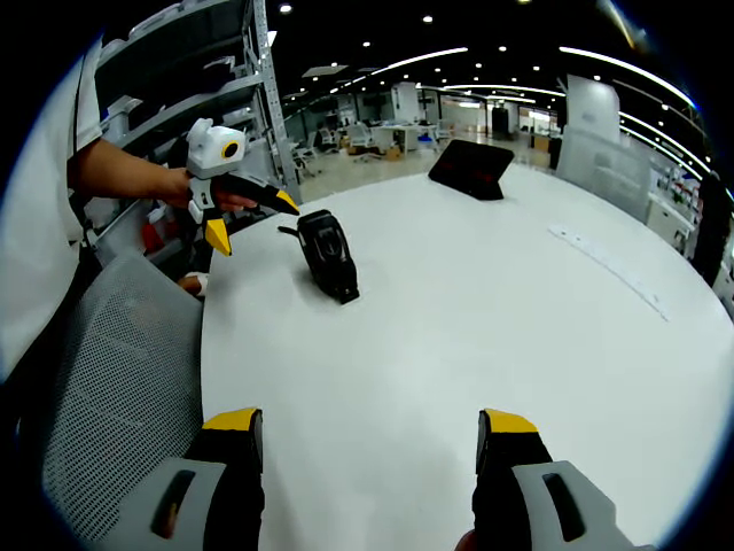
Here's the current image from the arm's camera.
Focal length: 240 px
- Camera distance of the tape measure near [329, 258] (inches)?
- Looks like 10.1 inches.
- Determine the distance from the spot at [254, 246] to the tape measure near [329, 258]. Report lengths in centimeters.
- Somewhere around 25.0 centimeters.
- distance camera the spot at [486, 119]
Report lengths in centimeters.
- It's about 425.7 centimeters away.
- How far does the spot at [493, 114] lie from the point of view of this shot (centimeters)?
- That's 412.0 centimeters.
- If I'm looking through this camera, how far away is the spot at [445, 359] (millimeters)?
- Estimated at 199 millimeters.
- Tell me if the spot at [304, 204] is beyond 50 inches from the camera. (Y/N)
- N
